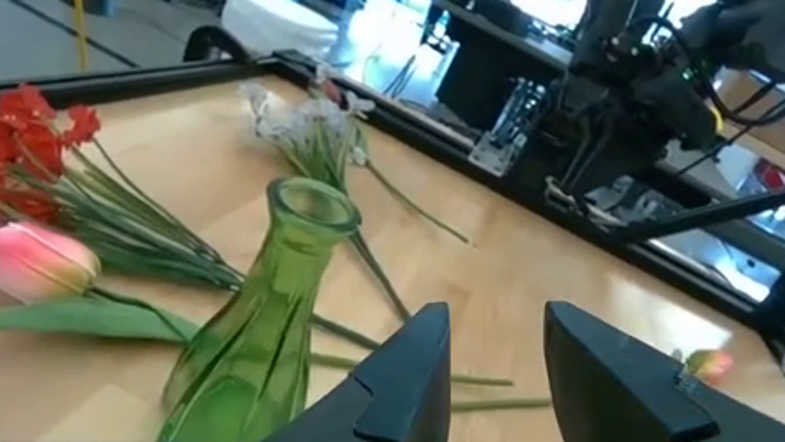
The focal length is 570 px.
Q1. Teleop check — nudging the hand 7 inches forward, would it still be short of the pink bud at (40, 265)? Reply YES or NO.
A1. NO

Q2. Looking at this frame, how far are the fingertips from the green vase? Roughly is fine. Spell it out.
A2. six inches

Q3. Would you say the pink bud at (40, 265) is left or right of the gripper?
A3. left

